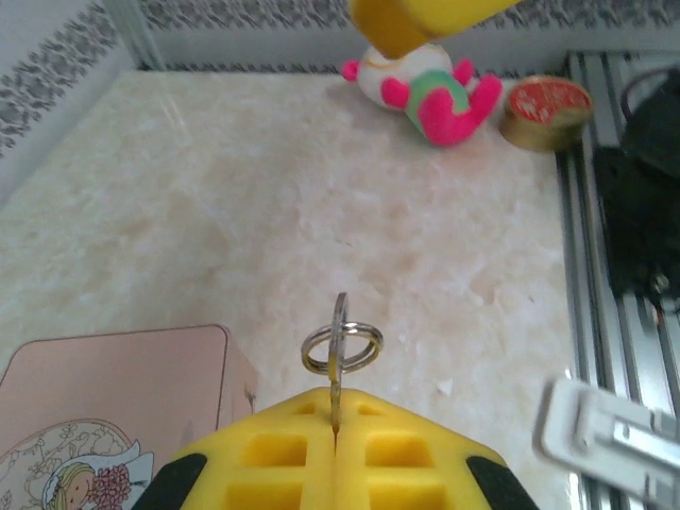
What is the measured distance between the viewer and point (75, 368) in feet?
1.015

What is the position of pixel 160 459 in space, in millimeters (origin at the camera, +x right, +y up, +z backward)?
(-110, -128, -264)

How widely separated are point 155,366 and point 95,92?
0.603 metres

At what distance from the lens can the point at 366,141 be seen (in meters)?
0.552

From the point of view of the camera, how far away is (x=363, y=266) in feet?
1.430

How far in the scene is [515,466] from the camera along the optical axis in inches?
12.27

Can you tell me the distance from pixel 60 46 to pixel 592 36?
0.790m

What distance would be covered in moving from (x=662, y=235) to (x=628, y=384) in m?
0.144

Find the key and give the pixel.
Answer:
(339,356)

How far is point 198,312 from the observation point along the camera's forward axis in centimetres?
42.7

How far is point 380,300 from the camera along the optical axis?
0.410 meters

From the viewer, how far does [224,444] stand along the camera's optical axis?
67 millimetres

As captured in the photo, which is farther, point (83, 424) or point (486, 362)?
point (486, 362)

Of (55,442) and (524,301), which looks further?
(524,301)

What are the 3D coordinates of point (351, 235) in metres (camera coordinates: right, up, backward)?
(0.020, 0.026, -0.462)

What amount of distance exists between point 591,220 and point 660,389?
0.576ft

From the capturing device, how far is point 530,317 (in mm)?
380
